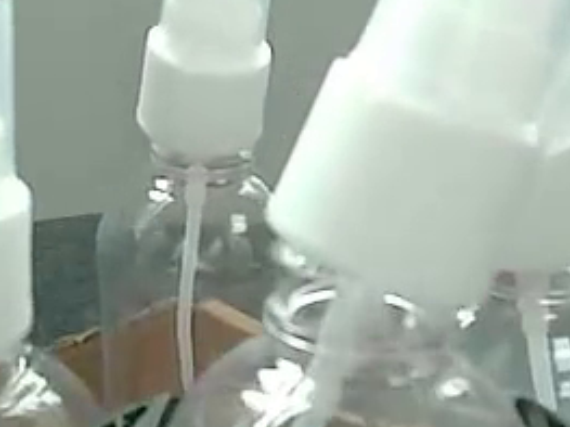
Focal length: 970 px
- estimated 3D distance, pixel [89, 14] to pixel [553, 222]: 29.4 cm
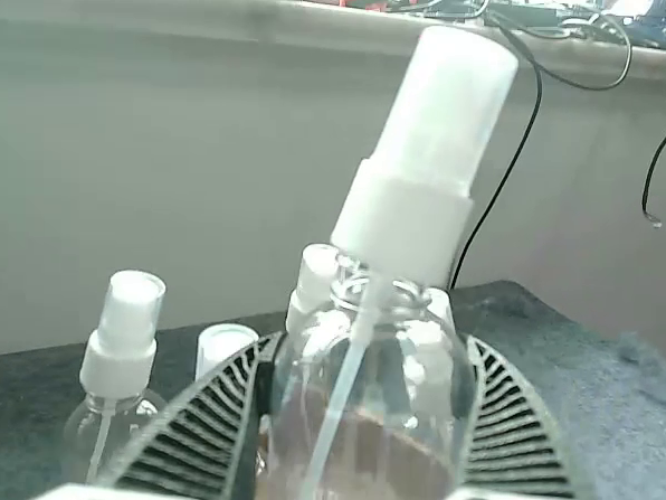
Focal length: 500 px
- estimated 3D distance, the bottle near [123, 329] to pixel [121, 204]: 24.6 cm
